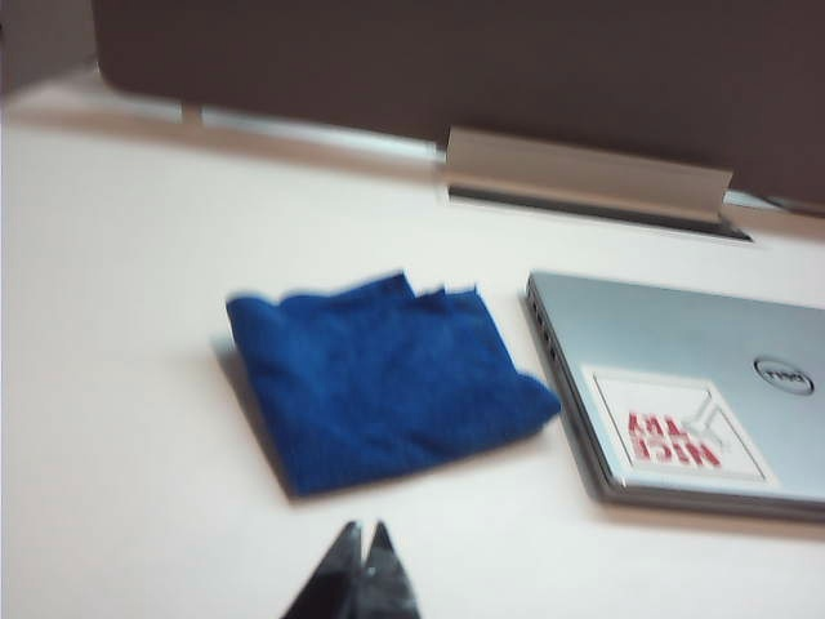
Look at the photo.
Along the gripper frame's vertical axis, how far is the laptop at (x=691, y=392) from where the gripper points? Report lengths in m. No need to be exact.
0.15 m down
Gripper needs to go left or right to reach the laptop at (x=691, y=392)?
right
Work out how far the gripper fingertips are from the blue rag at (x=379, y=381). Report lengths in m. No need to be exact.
0.25 m
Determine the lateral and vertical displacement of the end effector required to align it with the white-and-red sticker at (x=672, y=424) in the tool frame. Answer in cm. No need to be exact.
15 cm to the right; 15 cm down
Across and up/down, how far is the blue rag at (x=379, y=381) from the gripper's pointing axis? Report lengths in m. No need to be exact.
0.02 m to the left; 0.12 m down
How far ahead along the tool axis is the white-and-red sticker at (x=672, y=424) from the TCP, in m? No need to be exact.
0.21 m
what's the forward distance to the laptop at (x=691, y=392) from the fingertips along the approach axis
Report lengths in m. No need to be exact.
0.24 m
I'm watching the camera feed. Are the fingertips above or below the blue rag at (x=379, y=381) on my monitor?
below
